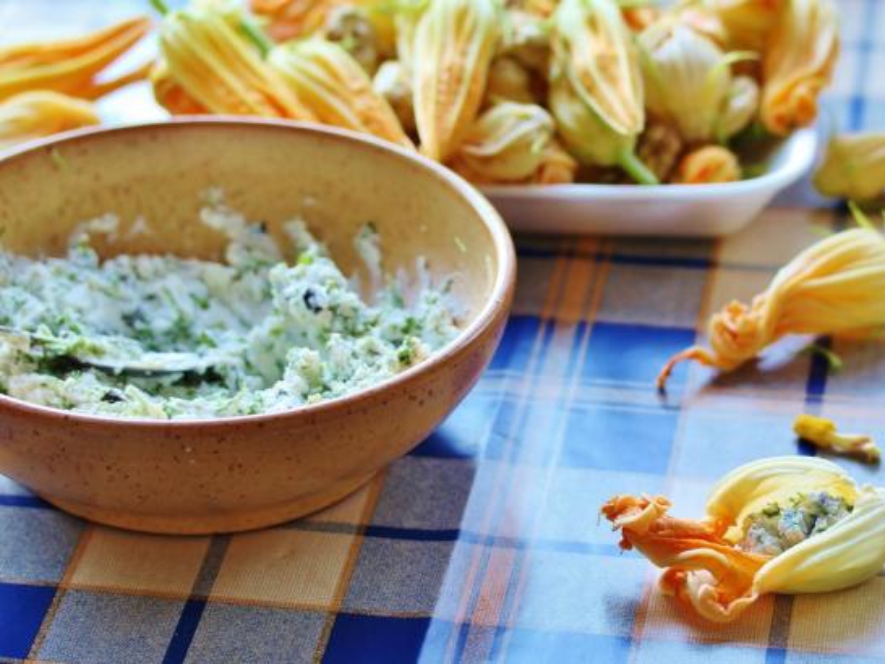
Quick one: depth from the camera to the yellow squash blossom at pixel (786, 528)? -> 70.9 cm
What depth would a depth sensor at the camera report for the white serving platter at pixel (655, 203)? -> 85.4 cm
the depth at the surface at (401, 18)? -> 88.1 cm
